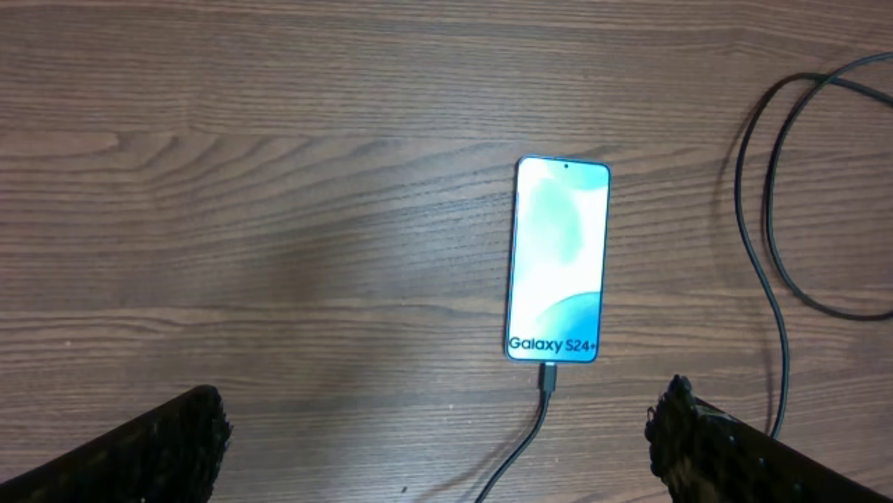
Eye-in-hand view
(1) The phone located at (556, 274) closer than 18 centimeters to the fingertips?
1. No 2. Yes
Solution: 1. No
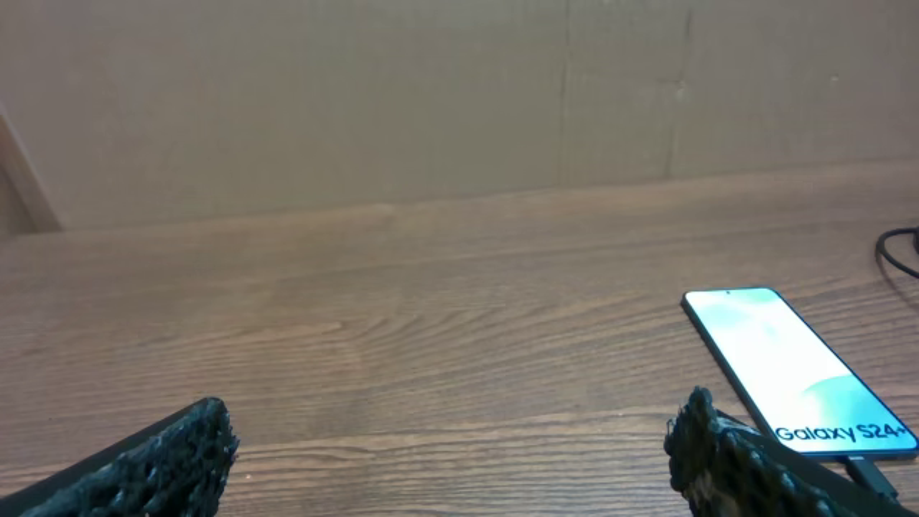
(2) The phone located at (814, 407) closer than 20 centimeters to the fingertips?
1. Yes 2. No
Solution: 2. No
